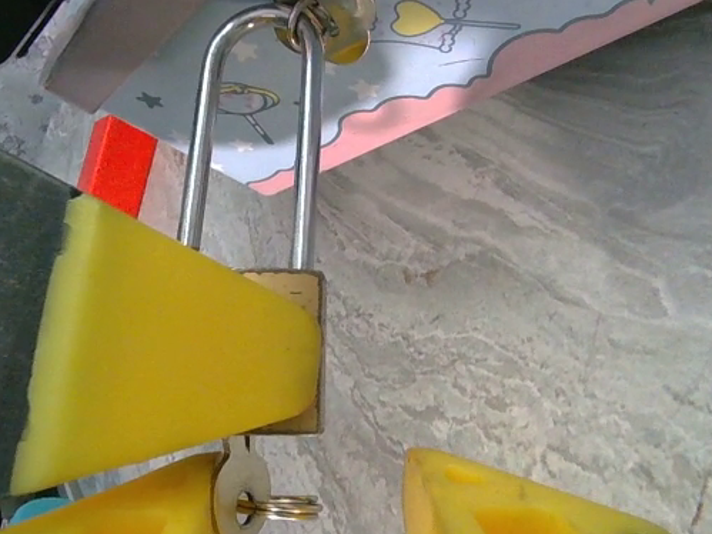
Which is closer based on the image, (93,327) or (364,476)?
(93,327)

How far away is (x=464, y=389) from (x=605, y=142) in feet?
0.205

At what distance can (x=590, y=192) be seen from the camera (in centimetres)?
12.2

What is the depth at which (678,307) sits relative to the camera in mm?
104

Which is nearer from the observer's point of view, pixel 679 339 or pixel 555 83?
pixel 679 339

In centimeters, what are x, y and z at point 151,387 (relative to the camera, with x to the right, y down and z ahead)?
(-2.5, 1.5, 6.7)

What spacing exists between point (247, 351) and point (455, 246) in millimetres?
80

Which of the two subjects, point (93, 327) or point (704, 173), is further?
point (704, 173)

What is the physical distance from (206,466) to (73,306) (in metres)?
0.035

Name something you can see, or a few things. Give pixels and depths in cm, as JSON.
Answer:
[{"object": "padlock", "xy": [298, 291], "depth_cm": 8.8}, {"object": "key", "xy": [237, 490], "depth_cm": 8.3}, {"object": "bench", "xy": [545, 254], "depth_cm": 12.6}]

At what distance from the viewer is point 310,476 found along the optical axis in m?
0.162

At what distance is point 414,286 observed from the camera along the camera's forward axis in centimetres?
15.1

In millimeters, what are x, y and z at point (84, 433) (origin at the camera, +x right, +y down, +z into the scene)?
(-31, 19, 62)

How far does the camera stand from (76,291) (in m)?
0.063

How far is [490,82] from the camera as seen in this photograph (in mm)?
122

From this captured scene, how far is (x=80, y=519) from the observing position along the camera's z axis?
6.8 cm

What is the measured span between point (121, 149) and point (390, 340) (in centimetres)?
22.6

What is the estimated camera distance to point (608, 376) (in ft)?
0.361
